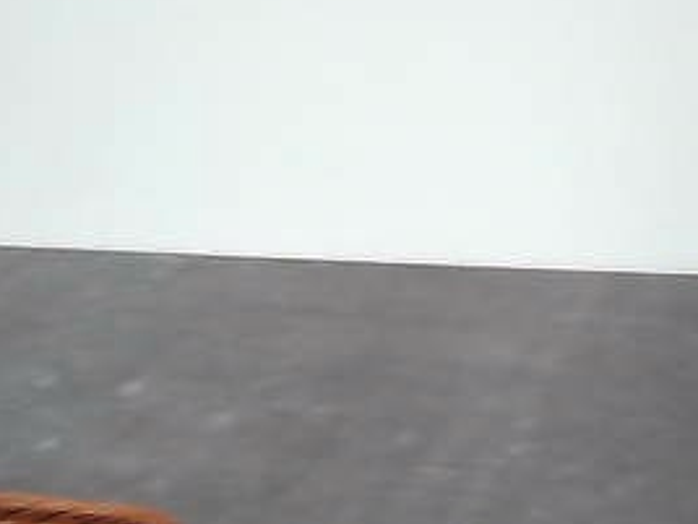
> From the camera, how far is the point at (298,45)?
Around 815 millimetres.
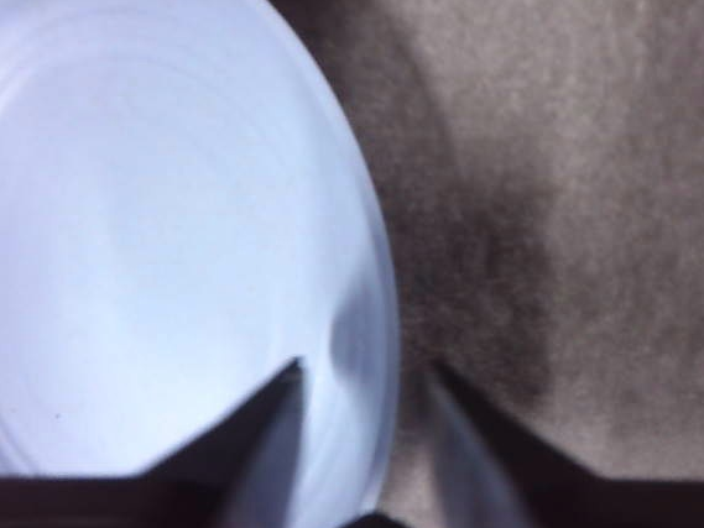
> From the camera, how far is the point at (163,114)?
Around 153 millimetres.
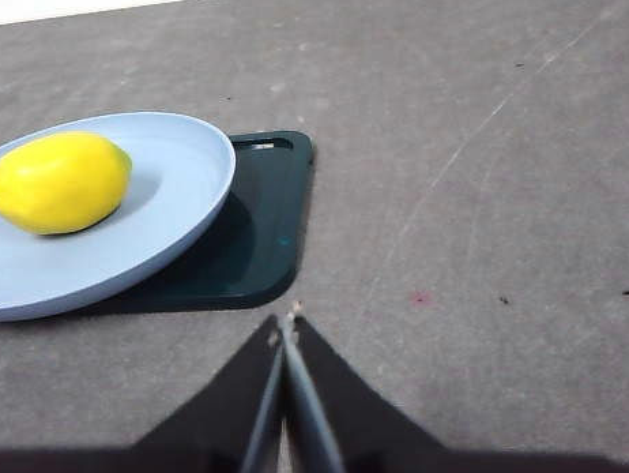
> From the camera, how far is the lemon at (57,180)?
Around 321 millimetres.
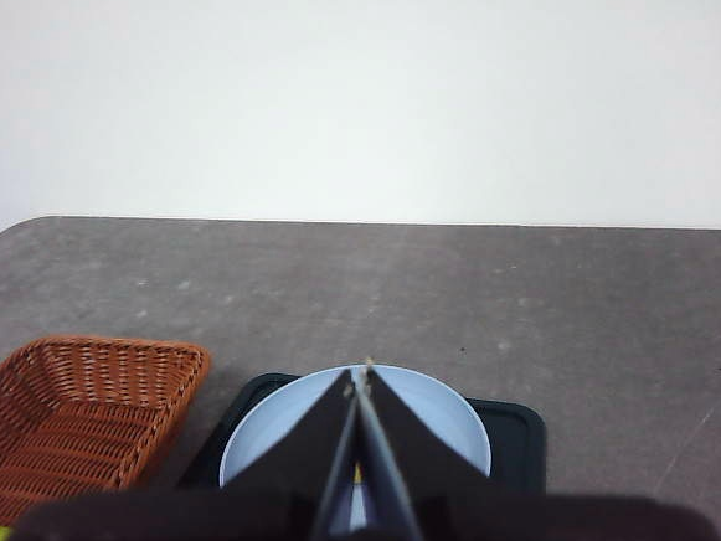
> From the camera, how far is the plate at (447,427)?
Around 440 millimetres.
